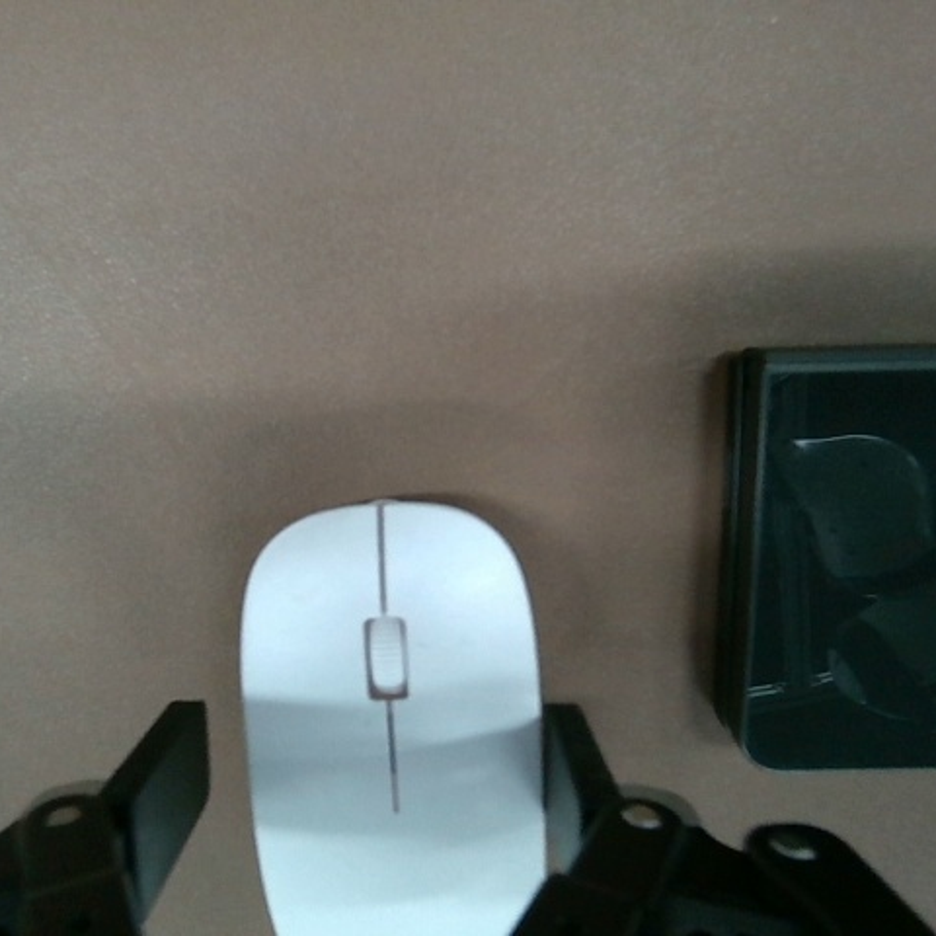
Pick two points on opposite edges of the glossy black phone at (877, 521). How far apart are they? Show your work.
Physical span ≈ 8.2 cm
Edges: (877, 348), (877, 765)
Span in pixels = 765 - 348 = 417 px
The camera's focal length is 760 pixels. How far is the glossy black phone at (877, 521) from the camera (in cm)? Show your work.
Depth = focal length * physical span / span in pixels = 760 * 8.2 / 417 = 14.9 cm
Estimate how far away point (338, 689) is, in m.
0.14
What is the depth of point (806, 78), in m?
0.14
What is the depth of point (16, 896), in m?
0.10
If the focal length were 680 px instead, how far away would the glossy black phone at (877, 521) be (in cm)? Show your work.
Depth = focal length * physical span / span in pixels = 680 * 8.2 / 417 = 13.4 cm
